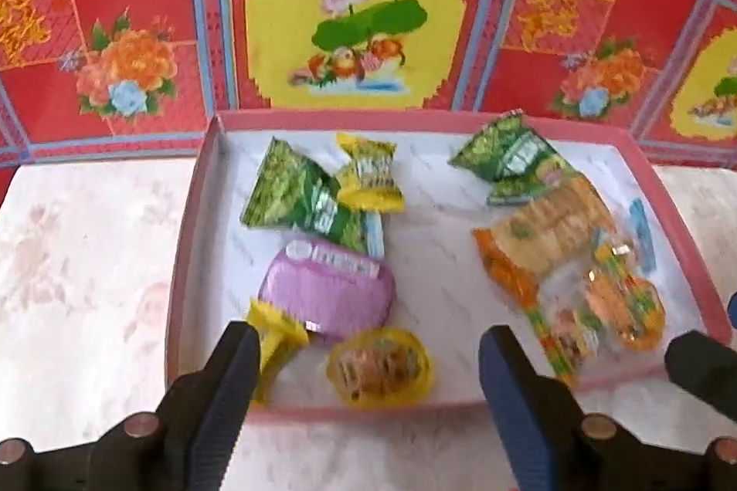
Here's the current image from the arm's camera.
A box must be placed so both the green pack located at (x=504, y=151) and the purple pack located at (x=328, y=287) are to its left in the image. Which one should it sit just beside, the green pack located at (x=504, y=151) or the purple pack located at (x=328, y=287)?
the green pack
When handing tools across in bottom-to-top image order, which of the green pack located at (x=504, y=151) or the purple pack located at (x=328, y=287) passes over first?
the purple pack
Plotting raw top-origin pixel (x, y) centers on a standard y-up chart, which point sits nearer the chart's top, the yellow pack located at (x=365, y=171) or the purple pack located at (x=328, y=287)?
the purple pack
